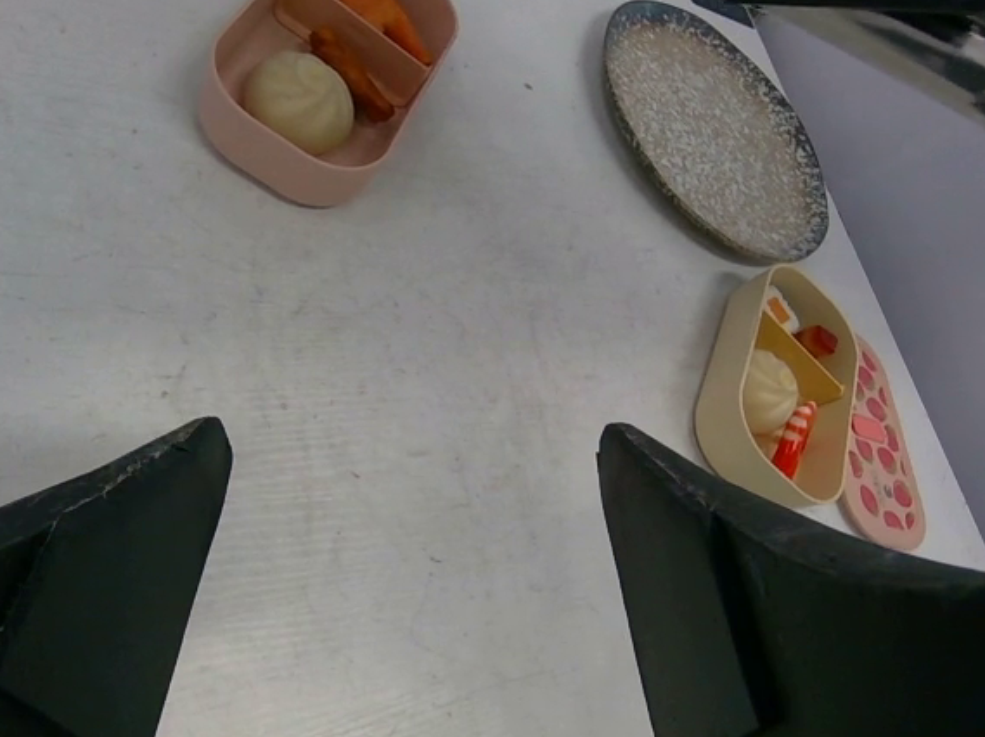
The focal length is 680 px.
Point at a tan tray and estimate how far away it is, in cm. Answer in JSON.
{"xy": [824, 379], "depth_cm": 49.5}
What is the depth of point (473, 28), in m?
0.50
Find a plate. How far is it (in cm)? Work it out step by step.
Pixel: (717, 137)
Endpoints: (613, 16), (814, 248)
Size in pixels = √((814 − 613)² + (248 − 16)²) = 307 px
True size ≈ 26.7 cm
Distance = focal length × true size ÷ size in pixels = 680 × 26.7 ÷ 307 = 59.1 cm
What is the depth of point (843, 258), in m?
0.65
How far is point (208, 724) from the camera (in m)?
0.26
